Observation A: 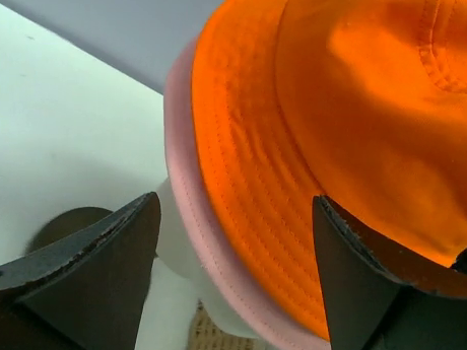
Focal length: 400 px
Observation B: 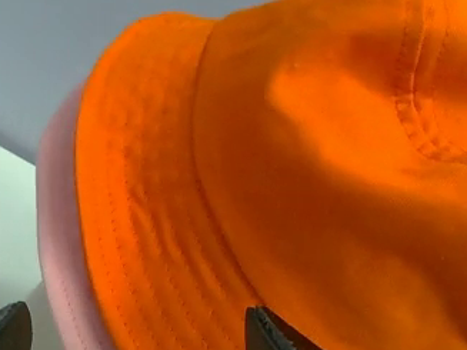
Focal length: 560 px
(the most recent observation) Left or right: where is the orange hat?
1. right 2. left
1.
